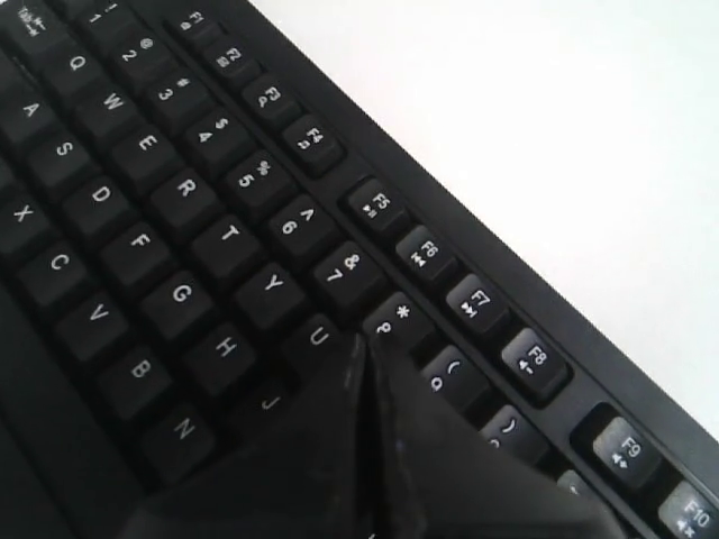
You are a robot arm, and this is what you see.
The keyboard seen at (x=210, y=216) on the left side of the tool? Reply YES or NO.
YES.
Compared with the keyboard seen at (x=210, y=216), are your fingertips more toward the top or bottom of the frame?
Bottom.
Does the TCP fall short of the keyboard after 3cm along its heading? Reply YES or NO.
YES.
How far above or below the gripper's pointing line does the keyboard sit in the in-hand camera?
Up by 2.9cm.
